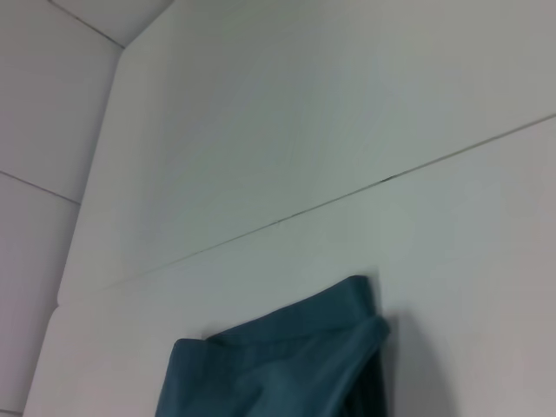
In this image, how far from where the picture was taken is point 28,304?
3.029ft

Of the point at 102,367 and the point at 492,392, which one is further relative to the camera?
the point at 102,367

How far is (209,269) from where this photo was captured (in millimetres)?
614

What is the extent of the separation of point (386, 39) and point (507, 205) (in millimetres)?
246

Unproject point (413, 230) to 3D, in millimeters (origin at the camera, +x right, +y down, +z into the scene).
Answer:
(104, 17, 422)

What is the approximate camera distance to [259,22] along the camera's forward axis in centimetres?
76.4

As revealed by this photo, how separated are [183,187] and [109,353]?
24.6 cm

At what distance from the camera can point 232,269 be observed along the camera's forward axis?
581mm

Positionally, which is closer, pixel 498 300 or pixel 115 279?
pixel 498 300

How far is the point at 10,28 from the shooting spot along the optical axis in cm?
101.6

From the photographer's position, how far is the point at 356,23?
58.8 cm

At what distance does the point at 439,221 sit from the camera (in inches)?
16.08

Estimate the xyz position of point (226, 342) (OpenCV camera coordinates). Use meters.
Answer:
(-0.056, 0.130, 0.518)

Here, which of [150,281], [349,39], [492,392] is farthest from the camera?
[150,281]

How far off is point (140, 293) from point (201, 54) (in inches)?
16.05

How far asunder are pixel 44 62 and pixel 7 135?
0.18m

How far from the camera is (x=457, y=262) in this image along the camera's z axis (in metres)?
0.38

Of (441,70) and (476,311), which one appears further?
(441,70)

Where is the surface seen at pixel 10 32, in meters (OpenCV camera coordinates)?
(-0.521, -0.340, 1.015)

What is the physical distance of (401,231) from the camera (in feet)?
1.41

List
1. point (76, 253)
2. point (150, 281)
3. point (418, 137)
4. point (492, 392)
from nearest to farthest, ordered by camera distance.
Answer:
point (492, 392) < point (418, 137) < point (150, 281) < point (76, 253)

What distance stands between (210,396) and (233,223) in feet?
0.68

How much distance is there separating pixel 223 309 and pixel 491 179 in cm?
30.8
